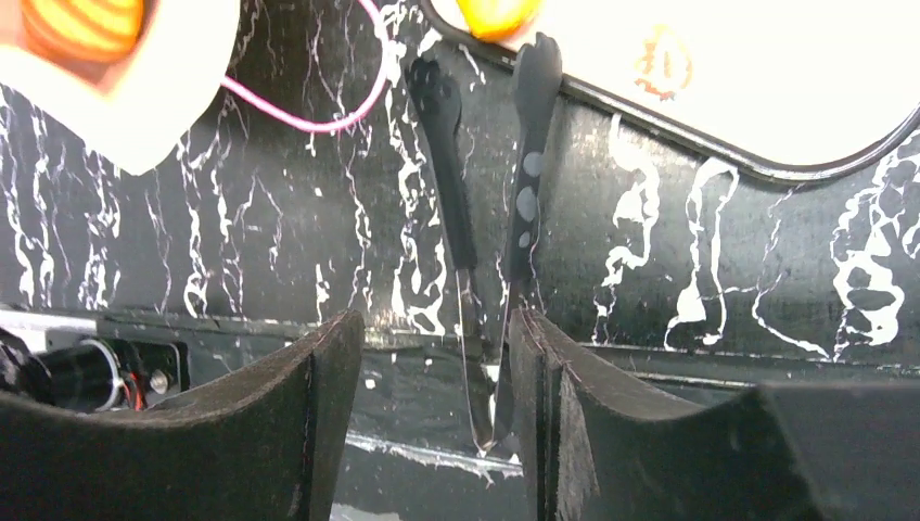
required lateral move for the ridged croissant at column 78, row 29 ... left
